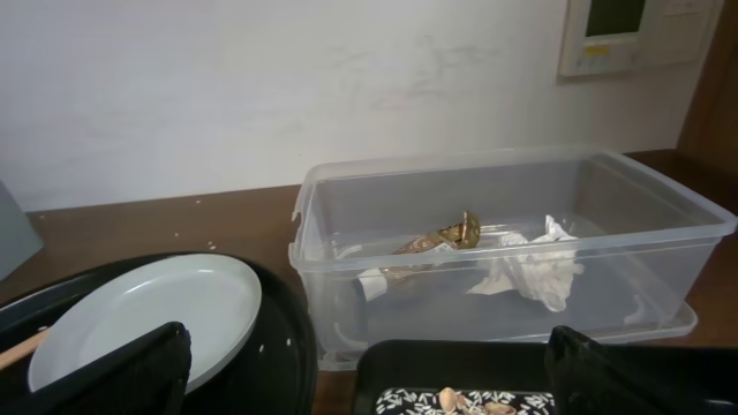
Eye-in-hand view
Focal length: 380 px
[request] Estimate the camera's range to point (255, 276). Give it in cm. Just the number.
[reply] 39.0
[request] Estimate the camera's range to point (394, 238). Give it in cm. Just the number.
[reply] 47.1
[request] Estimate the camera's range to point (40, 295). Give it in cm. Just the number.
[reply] 39.0
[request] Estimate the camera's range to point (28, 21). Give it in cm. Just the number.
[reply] 51.5
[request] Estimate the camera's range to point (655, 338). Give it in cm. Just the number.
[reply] 31.3
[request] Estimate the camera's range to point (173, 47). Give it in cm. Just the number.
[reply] 54.7
